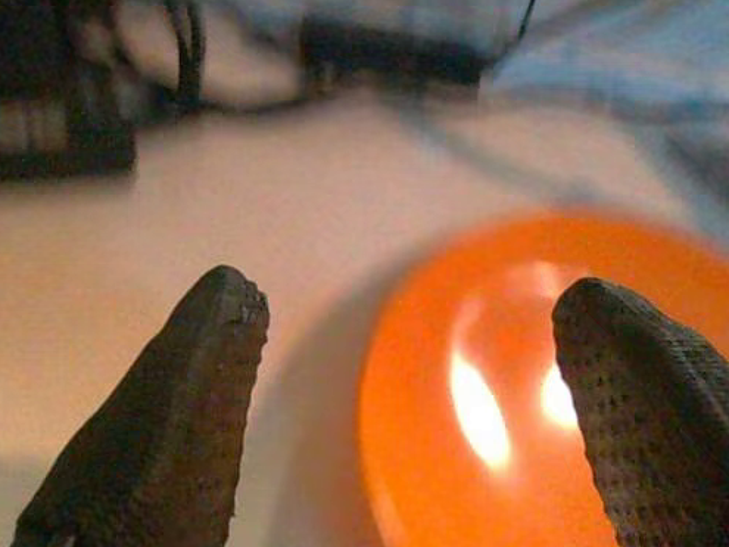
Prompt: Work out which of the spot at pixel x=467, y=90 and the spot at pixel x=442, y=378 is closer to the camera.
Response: spot at pixel x=442, y=378

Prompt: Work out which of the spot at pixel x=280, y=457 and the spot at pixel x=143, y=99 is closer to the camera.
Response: spot at pixel x=280, y=457

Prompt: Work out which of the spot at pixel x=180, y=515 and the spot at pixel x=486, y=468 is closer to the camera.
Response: spot at pixel x=180, y=515

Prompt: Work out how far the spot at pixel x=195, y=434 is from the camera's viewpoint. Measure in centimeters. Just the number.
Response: 6.6

